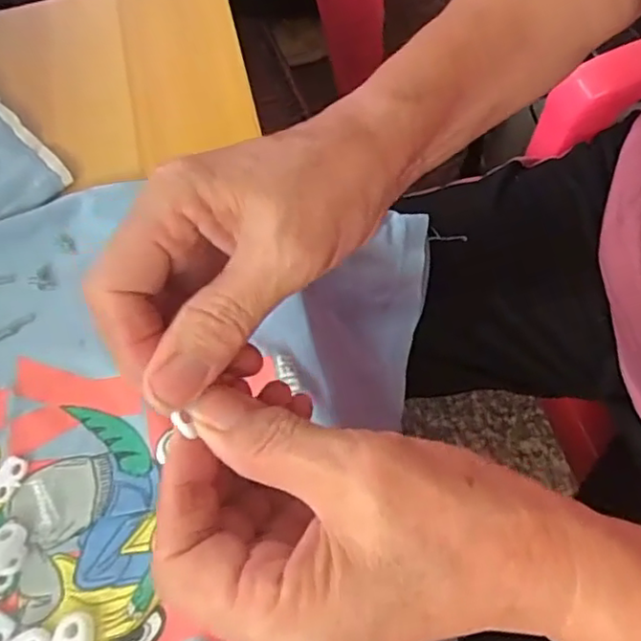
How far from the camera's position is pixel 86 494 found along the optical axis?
11.90 inches

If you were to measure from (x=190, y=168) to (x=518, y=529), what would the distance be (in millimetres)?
153

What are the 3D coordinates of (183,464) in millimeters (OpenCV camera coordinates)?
(-41, 42, 205)

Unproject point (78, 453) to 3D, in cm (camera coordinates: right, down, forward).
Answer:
(-10.8, 5.6, 30.9)

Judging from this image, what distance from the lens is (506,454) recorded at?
30.92 inches

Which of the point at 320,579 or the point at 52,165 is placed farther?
the point at 52,165

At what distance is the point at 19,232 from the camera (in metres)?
0.35

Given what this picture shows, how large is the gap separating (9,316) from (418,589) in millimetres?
255

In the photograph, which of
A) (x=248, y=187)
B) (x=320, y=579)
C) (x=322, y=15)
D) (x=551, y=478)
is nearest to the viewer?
(x=320, y=579)

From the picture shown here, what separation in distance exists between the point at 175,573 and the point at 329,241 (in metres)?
0.11

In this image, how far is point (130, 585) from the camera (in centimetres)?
28.6

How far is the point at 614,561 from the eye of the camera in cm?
18.9

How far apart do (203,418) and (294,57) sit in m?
0.94

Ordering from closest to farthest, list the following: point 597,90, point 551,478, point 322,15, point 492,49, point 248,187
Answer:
point 248,187 < point 492,49 < point 597,90 < point 551,478 < point 322,15

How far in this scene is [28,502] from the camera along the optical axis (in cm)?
30.6

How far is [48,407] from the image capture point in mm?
319

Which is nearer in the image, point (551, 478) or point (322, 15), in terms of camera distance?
point (551, 478)

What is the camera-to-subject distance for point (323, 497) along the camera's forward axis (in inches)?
7.44

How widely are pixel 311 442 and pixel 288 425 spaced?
0.037 feet

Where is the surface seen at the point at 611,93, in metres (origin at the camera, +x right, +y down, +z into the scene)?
(0.211, -0.164, 0.394)

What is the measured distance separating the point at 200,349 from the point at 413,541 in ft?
0.29

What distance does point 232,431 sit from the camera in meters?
0.21

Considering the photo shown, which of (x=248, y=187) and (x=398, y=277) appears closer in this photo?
(x=248, y=187)
